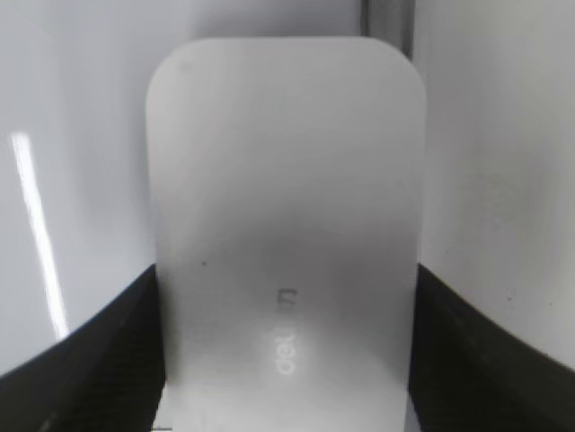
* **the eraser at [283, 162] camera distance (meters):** 0.098
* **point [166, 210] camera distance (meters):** 0.101
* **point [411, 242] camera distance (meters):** 0.103
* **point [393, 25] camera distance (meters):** 0.129
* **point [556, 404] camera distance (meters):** 0.061
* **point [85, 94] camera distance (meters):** 0.142
